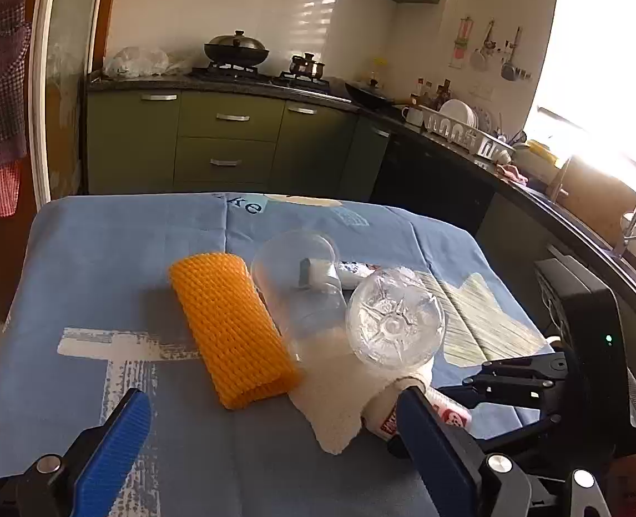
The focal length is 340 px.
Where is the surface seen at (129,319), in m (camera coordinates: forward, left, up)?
(0.235, 0.146, -0.045)

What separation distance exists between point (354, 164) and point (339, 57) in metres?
0.837

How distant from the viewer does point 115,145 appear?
3.976 feet

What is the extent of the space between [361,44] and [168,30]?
1176 millimetres

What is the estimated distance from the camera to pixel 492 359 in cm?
32.2

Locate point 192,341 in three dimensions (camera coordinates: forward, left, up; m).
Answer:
(0.238, 0.093, -0.061)

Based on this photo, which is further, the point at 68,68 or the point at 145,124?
the point at 145,124

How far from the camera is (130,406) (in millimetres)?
86

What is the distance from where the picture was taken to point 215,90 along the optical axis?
1288 millimetres

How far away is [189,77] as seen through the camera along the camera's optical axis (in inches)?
53.40

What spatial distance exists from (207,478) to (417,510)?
0.136 metres

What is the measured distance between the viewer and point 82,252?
275mm

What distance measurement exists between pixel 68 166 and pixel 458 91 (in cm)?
191.1

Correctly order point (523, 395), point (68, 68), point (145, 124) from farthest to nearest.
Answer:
point (145, 124) > point (68, 68) > point (523, 395)

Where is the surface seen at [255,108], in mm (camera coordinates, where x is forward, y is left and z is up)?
(1410, 256, 680)

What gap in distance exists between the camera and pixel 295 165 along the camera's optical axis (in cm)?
164.9

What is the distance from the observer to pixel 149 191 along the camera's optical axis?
1392 millimetres

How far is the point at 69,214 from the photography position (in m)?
0.309

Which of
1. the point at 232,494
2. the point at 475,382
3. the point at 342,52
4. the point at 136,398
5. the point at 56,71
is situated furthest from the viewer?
the point at 342,52

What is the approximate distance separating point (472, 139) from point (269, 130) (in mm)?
906

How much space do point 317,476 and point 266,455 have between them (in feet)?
0.112

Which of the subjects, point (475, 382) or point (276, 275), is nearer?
point (475, 382)

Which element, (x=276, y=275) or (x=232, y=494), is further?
(x=276, y=275)
